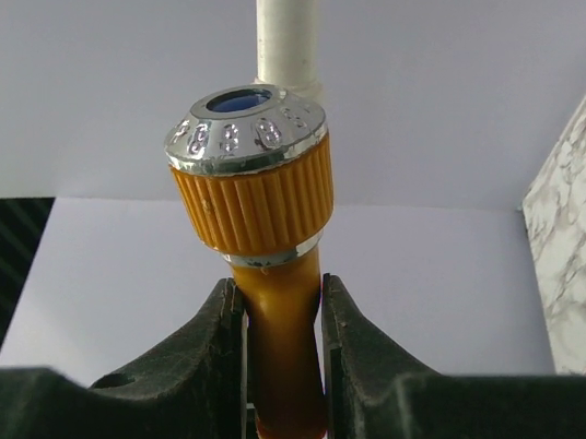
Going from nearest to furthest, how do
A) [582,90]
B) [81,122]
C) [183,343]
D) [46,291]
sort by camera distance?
1. [183,343]
2. [582,90]
3. [81,122]
4. [46,291]

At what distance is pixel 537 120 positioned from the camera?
0.72m

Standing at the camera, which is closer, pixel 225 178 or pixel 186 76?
pixel 225 178

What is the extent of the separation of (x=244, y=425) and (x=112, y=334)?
2.563 feet

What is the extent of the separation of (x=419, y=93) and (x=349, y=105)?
10.4 cm

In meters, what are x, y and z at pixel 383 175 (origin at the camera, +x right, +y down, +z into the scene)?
(0.164, -0.080, 0.856)

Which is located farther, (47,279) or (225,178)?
(47,279)

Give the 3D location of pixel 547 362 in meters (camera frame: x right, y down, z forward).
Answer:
(0.419, 0.235, 0.760)

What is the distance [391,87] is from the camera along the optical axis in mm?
683

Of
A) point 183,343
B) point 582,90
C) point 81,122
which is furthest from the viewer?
point 81,122

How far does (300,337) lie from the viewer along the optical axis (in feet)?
0.40

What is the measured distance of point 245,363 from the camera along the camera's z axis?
0.12 metres

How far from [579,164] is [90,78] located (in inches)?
28.30

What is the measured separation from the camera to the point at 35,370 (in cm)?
3.8

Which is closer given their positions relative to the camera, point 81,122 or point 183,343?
point 183,343

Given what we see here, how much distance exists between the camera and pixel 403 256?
2.886 ft

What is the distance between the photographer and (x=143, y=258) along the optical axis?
0.90 meters

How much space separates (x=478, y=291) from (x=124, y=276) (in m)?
0.64

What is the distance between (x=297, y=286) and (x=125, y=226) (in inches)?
34.81

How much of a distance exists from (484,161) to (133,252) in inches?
26.00

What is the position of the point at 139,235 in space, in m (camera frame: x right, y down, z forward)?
(-0.297, 0.031, 0.928)

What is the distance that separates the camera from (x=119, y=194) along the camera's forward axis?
3.151ft

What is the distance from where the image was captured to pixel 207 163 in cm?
10.2
